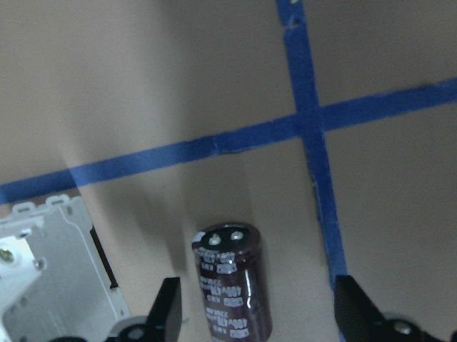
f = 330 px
How far to the side of the end effector does the capacitor at column 233, row 281 lie? I need it in centimeters. If something is missing from the image, reply 'none'.
1.1cm to the left
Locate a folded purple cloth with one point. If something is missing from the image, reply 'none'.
none
